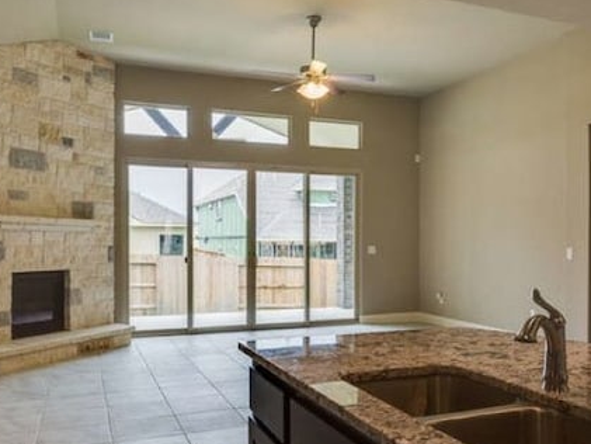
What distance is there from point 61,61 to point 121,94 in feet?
2.87

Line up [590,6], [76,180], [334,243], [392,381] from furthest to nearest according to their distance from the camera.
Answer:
[334,243], [76,180], [590,6], [392,381]

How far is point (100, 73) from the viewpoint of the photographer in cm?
743

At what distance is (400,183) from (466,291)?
1.99 m

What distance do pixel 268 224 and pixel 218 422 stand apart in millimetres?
4305

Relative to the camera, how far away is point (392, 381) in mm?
1891

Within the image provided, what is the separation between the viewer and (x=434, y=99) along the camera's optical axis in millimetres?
8670

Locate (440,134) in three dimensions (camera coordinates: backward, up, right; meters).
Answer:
(-8.55, 1.29, 2.13)

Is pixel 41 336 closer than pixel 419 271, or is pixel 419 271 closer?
pixel 41 336

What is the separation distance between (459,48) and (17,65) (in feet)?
15.8

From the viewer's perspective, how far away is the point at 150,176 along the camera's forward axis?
787 cm

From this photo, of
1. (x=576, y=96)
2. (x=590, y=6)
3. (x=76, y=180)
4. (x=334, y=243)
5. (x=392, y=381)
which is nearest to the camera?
(x=392, y=381)

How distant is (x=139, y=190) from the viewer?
7815 mm

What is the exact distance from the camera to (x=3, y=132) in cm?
634

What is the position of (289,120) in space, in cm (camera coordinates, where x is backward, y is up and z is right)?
(-843, 145, -7)

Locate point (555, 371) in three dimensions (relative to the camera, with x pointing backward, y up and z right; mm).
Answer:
(-1562, -408, 709)

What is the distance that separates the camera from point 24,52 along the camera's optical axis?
6591 mm

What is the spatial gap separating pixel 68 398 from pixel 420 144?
20.2 ft

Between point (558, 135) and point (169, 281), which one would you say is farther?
point (169, 281)

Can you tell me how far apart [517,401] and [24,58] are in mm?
6497

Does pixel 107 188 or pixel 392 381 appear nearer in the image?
pixel 392 381

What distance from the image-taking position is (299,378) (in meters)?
1.80

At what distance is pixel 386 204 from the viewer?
887cm
